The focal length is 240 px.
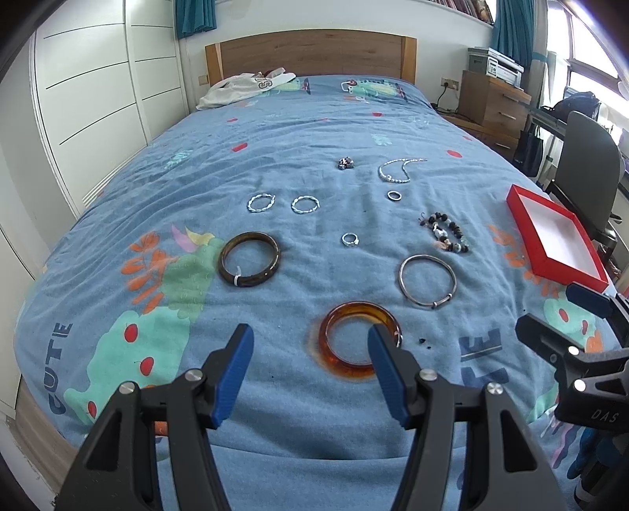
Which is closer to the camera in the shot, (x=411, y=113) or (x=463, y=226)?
(x=463, y=226)

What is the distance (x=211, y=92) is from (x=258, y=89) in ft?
1.153

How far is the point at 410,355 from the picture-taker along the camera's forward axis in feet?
0.286

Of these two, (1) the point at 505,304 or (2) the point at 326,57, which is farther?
(2) the point at 326,57

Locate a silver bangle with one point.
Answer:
(427,280)

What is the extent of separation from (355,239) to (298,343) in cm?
14.6

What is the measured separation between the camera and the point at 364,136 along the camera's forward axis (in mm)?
551

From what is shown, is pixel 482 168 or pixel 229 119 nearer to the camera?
pixel 482 168

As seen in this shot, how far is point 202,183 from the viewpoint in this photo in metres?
0.391

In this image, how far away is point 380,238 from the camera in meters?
0.289

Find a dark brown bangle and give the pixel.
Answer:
[250, 264]

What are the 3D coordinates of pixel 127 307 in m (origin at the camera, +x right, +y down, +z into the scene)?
(-0.233, 0.053, 0.238)

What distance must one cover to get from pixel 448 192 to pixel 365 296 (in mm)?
269

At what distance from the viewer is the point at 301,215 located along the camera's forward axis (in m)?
0.326

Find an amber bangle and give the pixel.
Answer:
(360, 340)

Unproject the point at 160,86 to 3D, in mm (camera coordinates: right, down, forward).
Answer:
(-1057, -1251, 1087)

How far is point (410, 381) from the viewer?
2.80 inches

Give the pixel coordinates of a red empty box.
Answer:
[554, 240]

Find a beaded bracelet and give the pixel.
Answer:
(446,238)

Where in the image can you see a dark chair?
(590, 157)

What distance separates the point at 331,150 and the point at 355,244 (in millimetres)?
280

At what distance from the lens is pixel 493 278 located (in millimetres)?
236

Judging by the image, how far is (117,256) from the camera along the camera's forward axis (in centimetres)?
29.5
